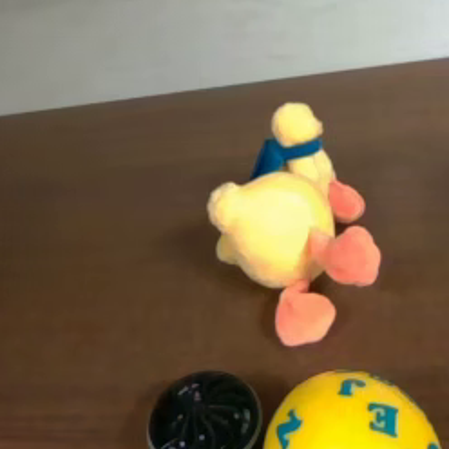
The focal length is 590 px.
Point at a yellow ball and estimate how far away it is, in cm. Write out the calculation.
Location: (352, 433)
Endpoints: (268, 426), (431, 426)
Span in the image = 431 - 268 = 163 px
Real span ≈ 6.0 cm
Distance from the camera = focal length * real span / span in the image = 590 * 6.0 / 163 = 21.7 cm
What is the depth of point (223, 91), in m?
0.63
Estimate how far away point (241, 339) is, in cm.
32.6
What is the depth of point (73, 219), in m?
0.47
